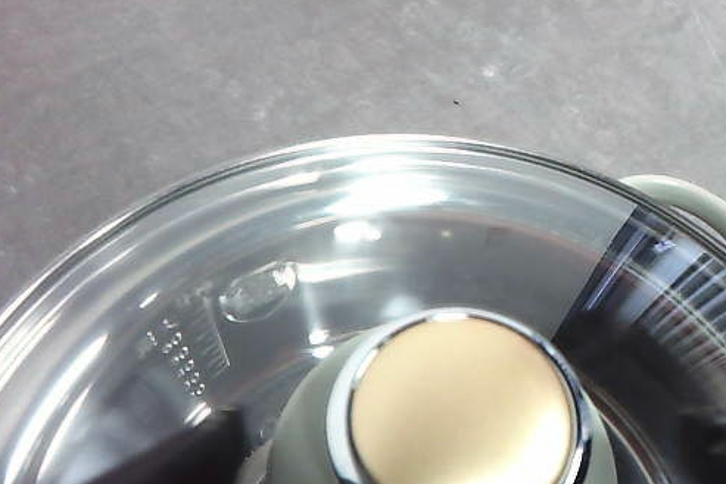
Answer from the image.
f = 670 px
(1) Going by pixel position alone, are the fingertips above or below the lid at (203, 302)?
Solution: below
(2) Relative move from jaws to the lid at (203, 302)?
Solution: 7.5 centimetres left, 0.0 centimetres up, 6.4 centimetres forward
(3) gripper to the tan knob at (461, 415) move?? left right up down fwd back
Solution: 0.0 centimetres left, 1.0 centimetres up, 1.3 centimetres back
